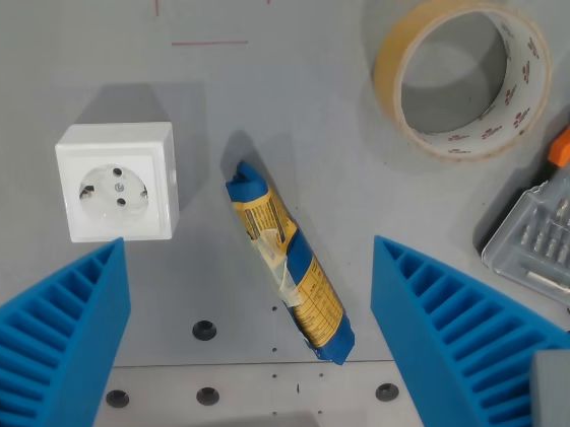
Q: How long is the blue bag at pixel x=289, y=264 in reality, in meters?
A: 0.153 m
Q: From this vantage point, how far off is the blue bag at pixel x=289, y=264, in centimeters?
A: 39.6 cm
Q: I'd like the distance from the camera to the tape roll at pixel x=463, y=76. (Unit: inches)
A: 14.9 in
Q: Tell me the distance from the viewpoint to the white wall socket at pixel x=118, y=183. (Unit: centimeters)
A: 37.0 cm
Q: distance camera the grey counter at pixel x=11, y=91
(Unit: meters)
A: 0.375 m
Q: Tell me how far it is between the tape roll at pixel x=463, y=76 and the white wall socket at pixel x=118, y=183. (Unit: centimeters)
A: 22.0 cm
